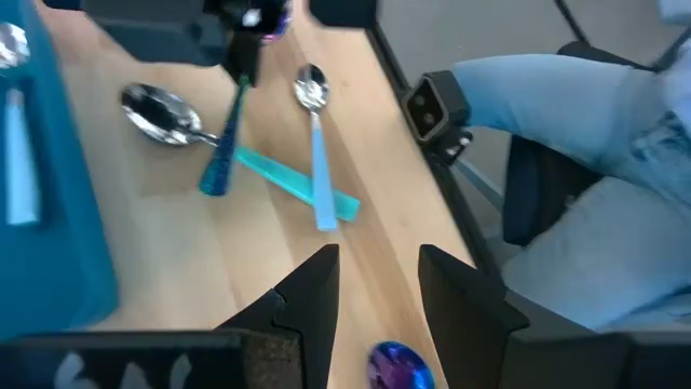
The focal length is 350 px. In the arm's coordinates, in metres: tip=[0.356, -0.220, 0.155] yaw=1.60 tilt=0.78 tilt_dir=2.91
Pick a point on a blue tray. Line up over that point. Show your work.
Blue tray: pixel (58, 285)
Where the gripper would land: (309, 306)
Error right in the picture ~ -0.160 m
Error up in the picture ~ 0.009 m
Picture right, in the arm's axes = (cos(yaw), sin(yaw)) = (cos(1.60), sin(1.60)) = (-0.029, 1.000)
Picture up, in the arm's axes = (-sin(yaw), cos(yaw)) = (-1.000, -0.029)
Move = error right * picture right + error up * picture up = -0.160 * (-0.029, 1.000) + 0.009 * (-1.000, -0.029) = (-0.004, -0.160) m
Target = tip + move = (0.356, -0.220) + (-0.004, -0.160) = (0.352, -0.380) m
Length of the move = sqrt((-0.004)**2 + (-0.160)**2) = 0.160 m
Already lined up (within 0.02 m)? 0.160 >= 0.02, so no
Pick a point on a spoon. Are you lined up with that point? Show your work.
Spoon: pixel (310, 85)
Where the gripper would land: (309, 306)
Error right in the picture ~ -0.011 m
Error up in the picture ~ 0.178 m
Picture right, in the arm's axes = (cos(yaw), sin(yaw)) = (cos(1.60), sin(1.60)) = (-0.029, 1.000)
Picture up, in the arm's axes = (-sin(yaw), cos(yaw)) = (-1.000, -0.029)
Move = error right * picture right + error up * picture up = -0.011 * (-0.029, 1.000) + 0.178 * (-1.000, -0.029) = (-0.178, -0.016) m
Target = tip + move = (0.356, -0.220) + (-0.178, -0.016) = (0.178, -0.236) m
Length of the move = sqrt((-0.178)**2 + (-0.016)**2) = 0.179 m
Lined up (within 0.02 m)? 0.179 >= 0.02, so no
